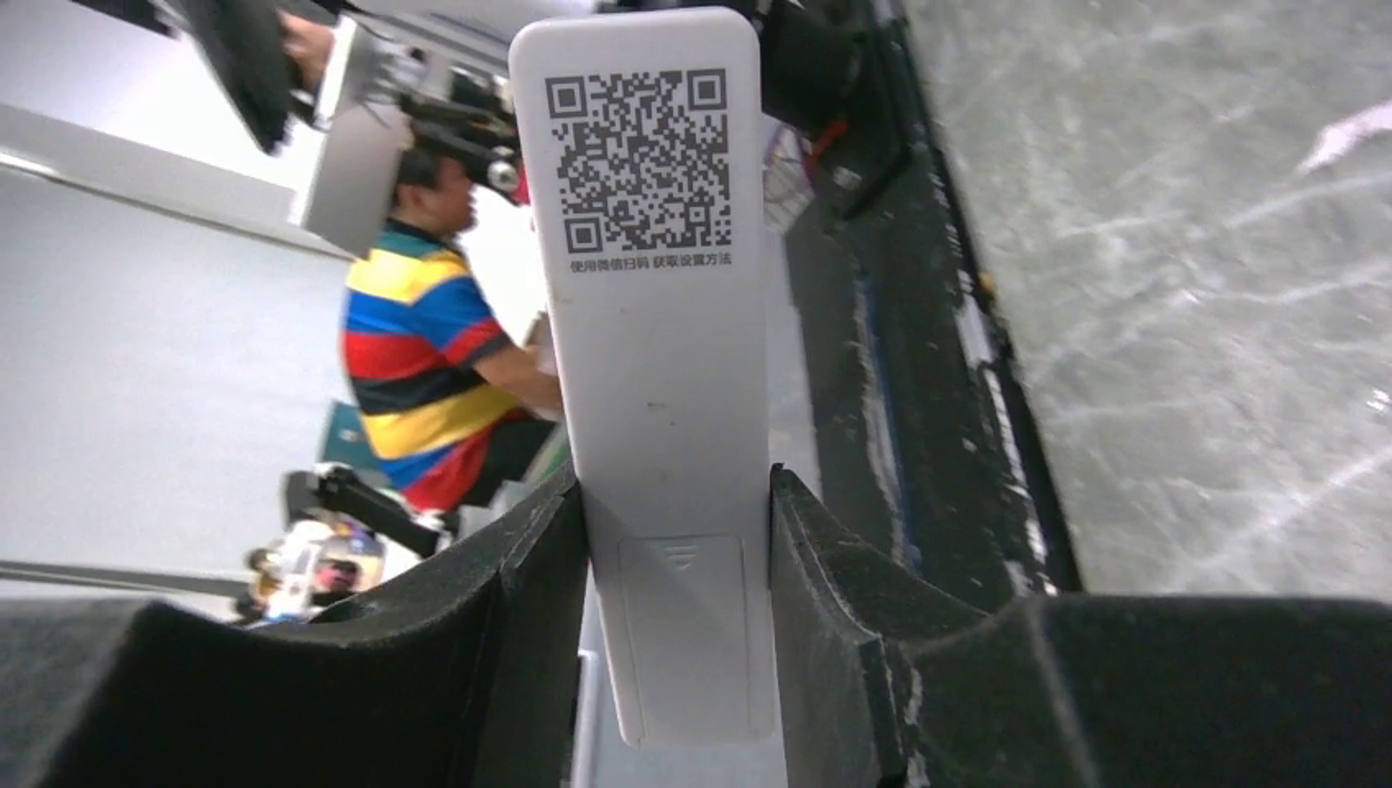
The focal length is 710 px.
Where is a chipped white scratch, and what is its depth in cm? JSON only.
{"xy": [1346, 130], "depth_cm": 19.0}
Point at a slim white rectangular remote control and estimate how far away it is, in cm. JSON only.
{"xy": [636, 82], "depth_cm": 9.8}
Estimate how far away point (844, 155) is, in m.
0.418
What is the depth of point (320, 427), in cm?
286.6
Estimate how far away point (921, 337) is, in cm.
32.7
